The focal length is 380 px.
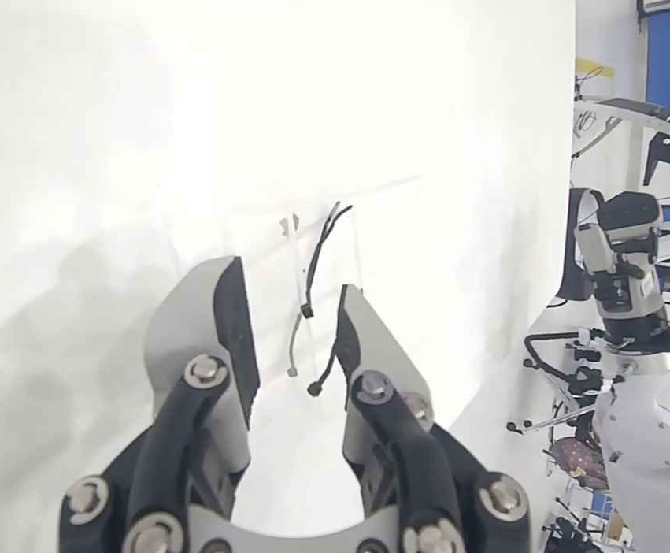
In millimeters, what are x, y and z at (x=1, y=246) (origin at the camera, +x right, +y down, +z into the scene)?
(-98, -9, 99)

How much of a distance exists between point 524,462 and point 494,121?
3.763 metres

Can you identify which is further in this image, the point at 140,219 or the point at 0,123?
the point at 140,219

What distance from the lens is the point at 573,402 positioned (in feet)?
10.827

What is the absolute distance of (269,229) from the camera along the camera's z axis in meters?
0.180

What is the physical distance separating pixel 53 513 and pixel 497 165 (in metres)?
0.415

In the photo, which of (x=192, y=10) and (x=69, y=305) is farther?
(x=192, y=10)

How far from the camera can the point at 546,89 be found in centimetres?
46.9

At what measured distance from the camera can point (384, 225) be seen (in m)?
0.252

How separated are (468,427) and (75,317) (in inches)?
103.47

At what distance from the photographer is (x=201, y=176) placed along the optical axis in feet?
0.492

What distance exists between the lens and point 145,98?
0.130 metres

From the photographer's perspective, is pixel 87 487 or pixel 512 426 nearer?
pixel 87 487

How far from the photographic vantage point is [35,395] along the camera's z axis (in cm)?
10.8

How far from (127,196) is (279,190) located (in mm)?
73

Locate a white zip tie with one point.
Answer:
[300,287]

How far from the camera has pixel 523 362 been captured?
9.638 feet

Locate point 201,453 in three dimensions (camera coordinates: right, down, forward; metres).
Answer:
(-0.027, 0.036, 0.073)
